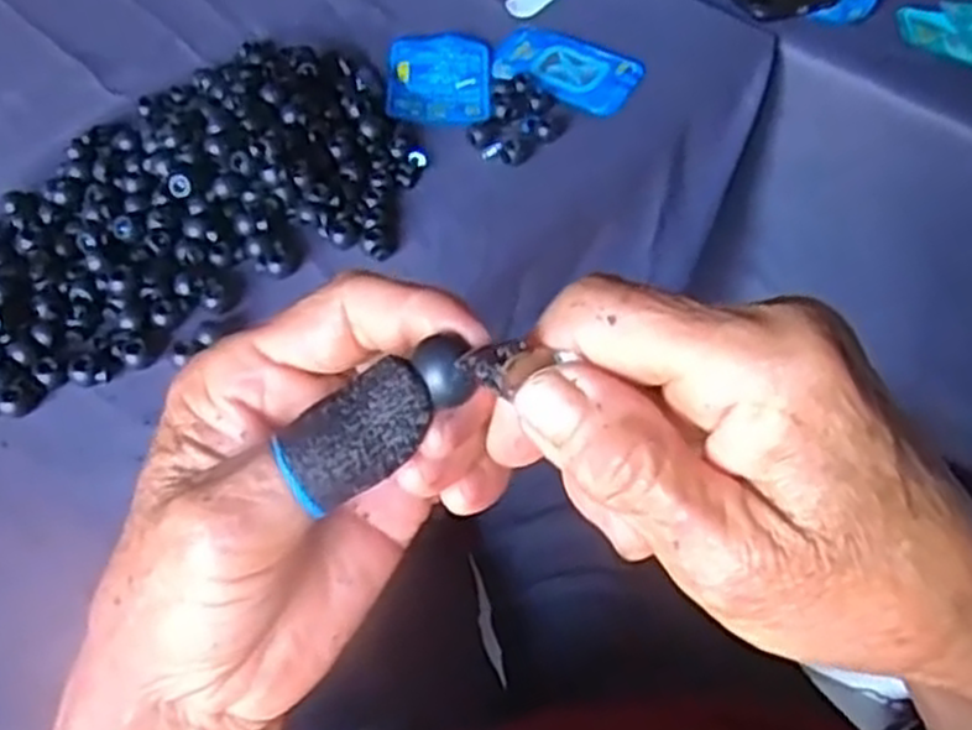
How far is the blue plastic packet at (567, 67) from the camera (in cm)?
65.6
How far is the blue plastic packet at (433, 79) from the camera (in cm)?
63.8
